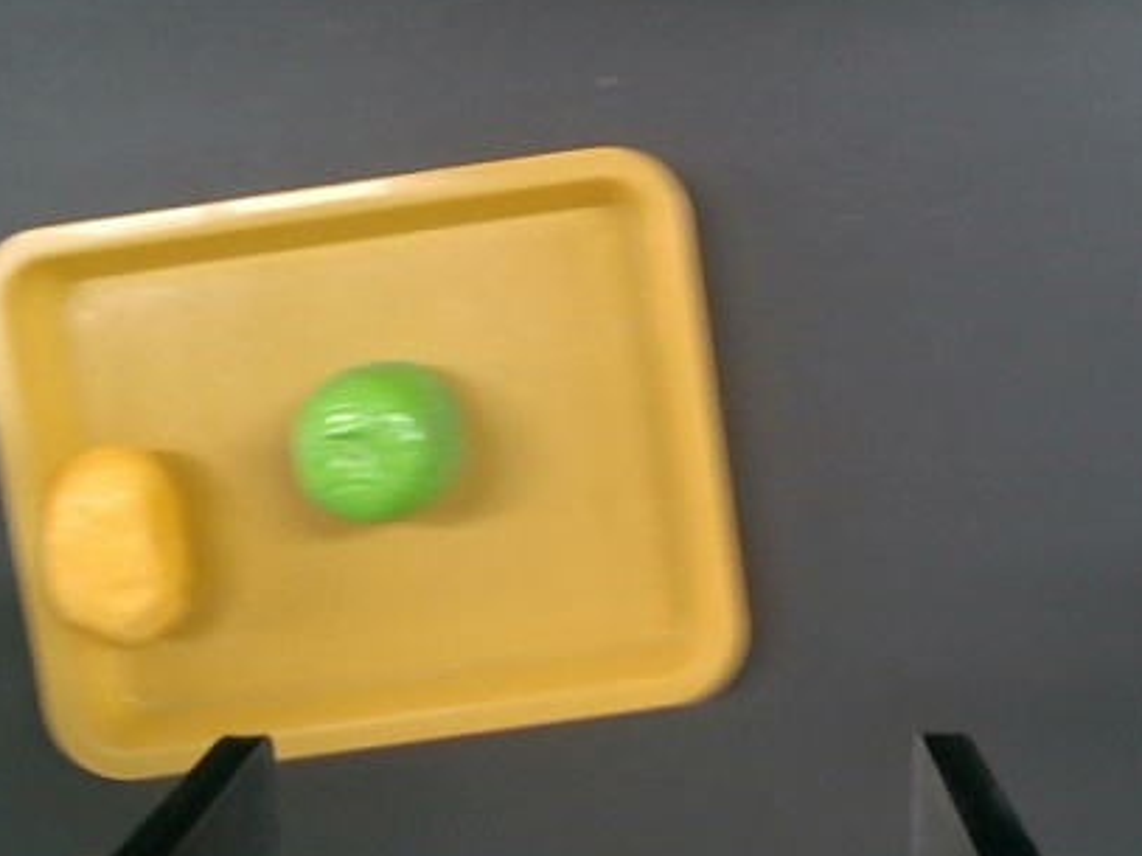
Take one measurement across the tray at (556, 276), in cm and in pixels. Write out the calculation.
Physical size ≈ 26.7 cm
Edge pixels: (321, 189), (400, 742)
Apparent size = √((400 − 321)² + (742 − 189)²) = 559 px
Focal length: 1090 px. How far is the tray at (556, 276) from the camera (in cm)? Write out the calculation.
Distance from the camera = focal length × physical size ÷ apparent size = 1090 × 26.7 ÷ 559 = 52.1 cm
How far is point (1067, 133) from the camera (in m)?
0.531
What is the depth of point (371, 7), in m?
0.522
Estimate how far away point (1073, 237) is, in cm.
53.4
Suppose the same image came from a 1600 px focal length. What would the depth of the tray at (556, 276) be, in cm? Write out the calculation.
Distance from the camera = focal length × physical size ÷ apparent size = 1600 × 26.7 ÷ 559 = 76.4 cm
